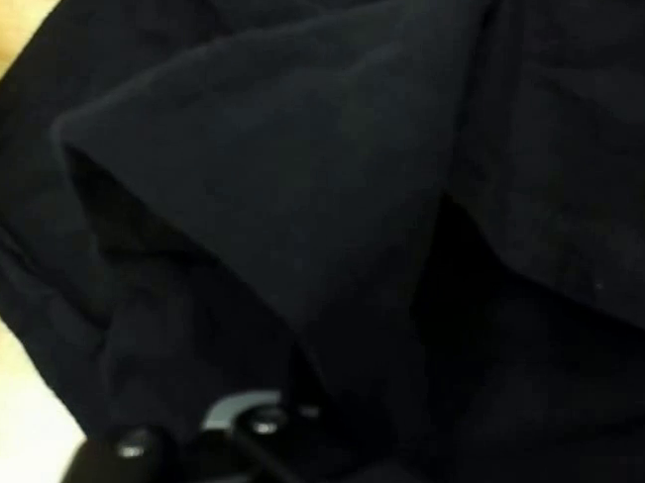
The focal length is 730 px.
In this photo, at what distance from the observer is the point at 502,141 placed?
164 mm

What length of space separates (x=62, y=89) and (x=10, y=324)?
0.081 m

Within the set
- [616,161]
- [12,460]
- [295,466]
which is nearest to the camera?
[295,466]

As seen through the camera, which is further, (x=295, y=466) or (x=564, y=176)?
(x=564, y=176)

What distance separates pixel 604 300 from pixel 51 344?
172 mm

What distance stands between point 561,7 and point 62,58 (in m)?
0.178

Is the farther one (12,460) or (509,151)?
(12,460)

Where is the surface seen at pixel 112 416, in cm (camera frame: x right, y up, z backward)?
(-5.8, -4.9, -21.1)

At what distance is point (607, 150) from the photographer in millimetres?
156

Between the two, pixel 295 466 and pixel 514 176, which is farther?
pixel 514 176

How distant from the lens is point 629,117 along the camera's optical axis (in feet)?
0.502

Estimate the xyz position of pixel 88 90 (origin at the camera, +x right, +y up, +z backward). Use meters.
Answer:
(-0.078, 0.051, -0.258)

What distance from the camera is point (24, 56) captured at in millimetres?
273

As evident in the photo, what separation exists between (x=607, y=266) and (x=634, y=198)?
1.6 cm

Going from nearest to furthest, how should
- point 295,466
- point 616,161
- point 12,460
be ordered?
point 295,466 → point 616,161 → point 12,460

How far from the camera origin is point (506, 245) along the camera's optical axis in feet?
0.534

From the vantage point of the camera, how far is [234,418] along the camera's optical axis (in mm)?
116

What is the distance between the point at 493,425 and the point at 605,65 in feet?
0.283

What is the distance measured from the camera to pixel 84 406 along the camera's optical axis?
0.232 metres

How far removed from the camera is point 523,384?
0.553 feet

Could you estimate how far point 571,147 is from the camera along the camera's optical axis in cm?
15.9

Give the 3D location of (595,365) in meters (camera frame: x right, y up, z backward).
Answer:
(0.064, -0.029, -0.164)

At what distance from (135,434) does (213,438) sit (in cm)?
1.4
